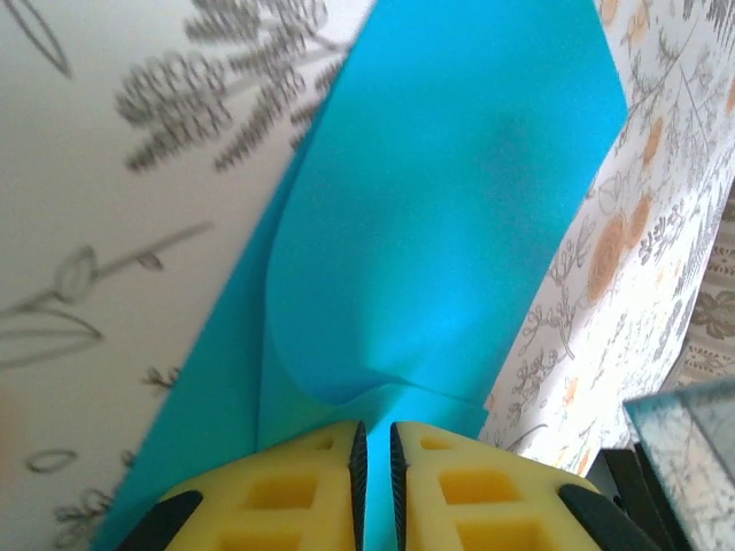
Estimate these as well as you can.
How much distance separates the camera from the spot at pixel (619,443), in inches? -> 14.9 inches
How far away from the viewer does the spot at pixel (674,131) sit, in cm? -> 21.8 centimeters
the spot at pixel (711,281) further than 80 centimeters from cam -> no
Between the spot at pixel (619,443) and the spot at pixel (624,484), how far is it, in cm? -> 30.3 centimeters
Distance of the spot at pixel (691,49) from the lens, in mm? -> 200 millimeters
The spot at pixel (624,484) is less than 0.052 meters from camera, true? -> no
